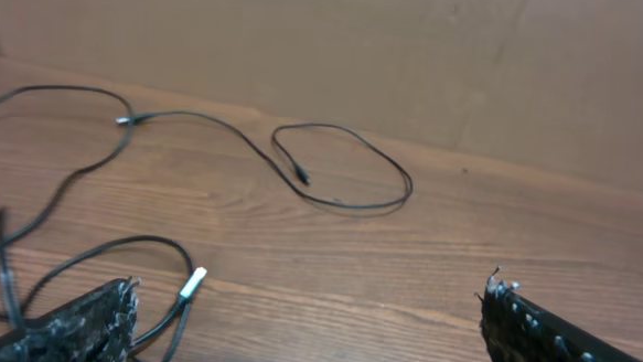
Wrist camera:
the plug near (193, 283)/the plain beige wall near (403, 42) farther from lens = the plain beige wall
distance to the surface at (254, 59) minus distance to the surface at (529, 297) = 18 cm
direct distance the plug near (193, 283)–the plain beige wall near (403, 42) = 48 cm
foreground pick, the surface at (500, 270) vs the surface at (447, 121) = the surface at (500, 270)
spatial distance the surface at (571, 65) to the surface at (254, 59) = 53 cm
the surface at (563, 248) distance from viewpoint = 50 cm
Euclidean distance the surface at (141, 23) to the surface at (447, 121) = 55 cm
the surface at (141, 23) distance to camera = 56 cm
